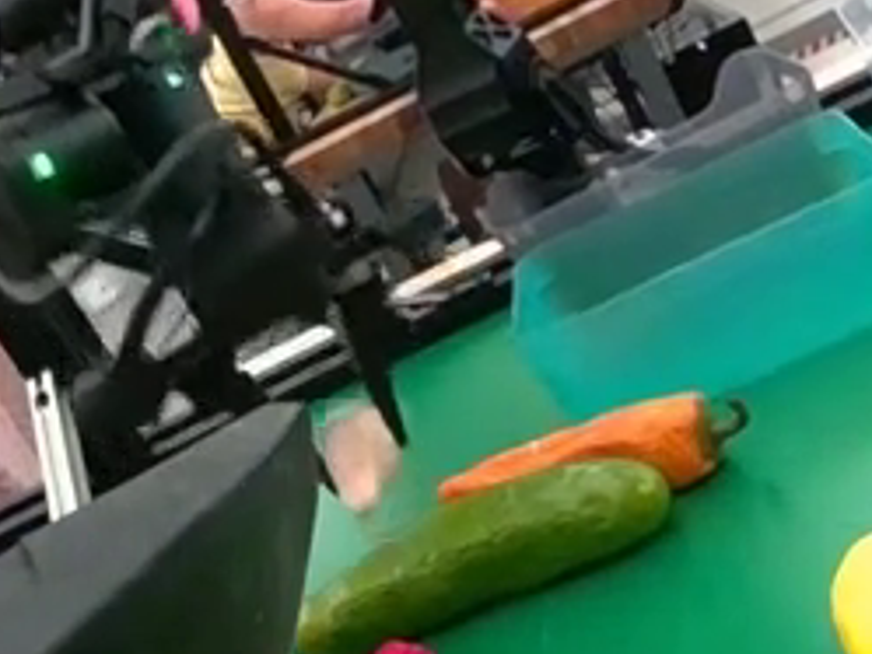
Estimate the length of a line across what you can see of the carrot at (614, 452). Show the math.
Physical span: about 13.0 cm
Edges: (447, 480), (737, 432)
Span in the image = sqrt((737 - 447)^2 + (480 - 432)^2) = 294 px
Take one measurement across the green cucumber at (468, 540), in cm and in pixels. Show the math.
Physical span: about 4.2 cm
Edges: (452, 502), (494, 599)
Span in the image = sqrt((494 - 452)^2 + (599 - 502)^2) = 106 px
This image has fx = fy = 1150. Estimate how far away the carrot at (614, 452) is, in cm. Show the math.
Depth = focal length * physical span / span in the image = 1150 * 13.0 / 294 = 50.9 cm
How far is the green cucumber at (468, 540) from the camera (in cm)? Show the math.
Depth = focal length * physical span / span in the image = 1150 * 4.2 / 106 = 45.6 cm
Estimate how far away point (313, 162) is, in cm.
251.0
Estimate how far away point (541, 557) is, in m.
0.46
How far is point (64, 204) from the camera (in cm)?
44.2
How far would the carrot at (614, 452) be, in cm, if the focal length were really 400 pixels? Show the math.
Depth = focal length * physical span / span in the image = 400 * 13.0 / 294 = 17.7 cm
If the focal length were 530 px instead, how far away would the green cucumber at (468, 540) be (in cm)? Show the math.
Depth = focal length * physical span / span in the image = 530 * 4.2 / 106 = 21.0 cm
